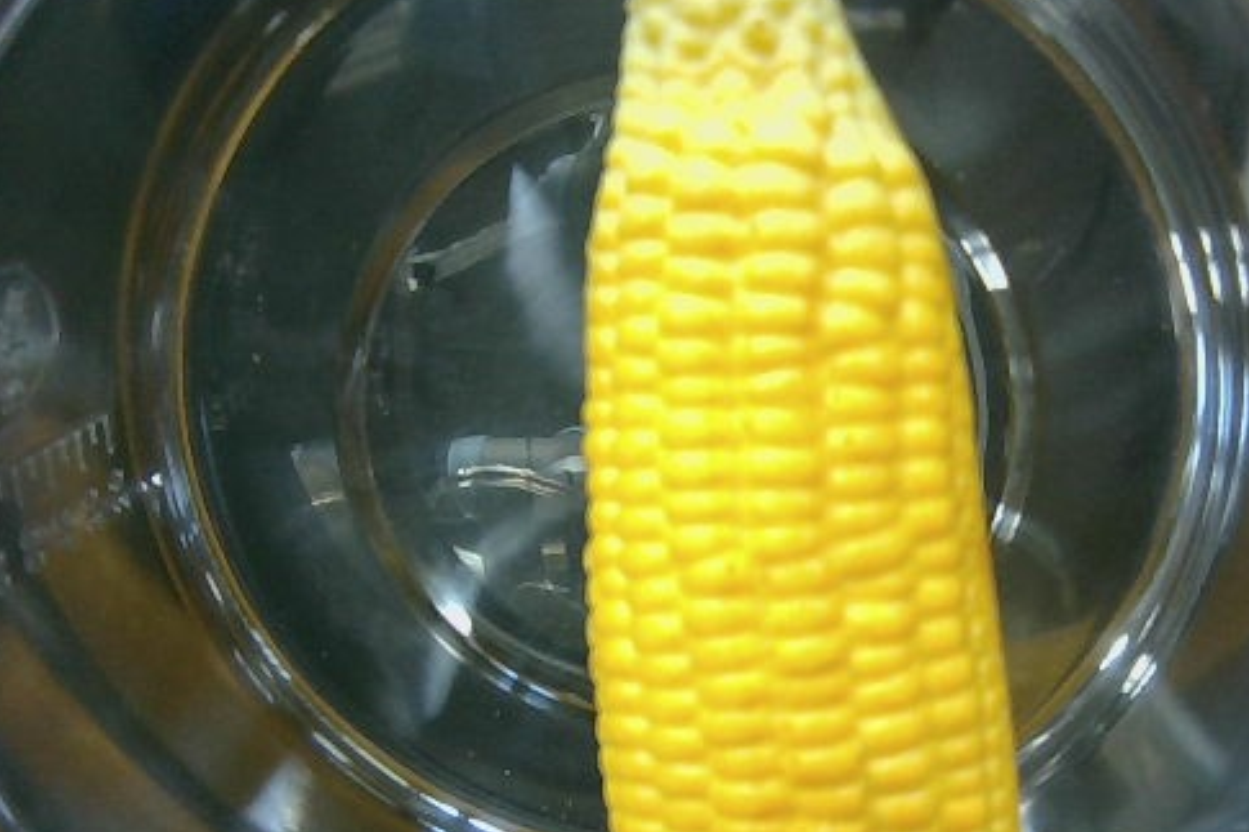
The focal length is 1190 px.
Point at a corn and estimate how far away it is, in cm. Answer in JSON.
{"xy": [807, 737], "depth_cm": 12.5}
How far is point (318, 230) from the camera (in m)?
0.215
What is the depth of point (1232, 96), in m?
0.166
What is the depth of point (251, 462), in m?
0.227
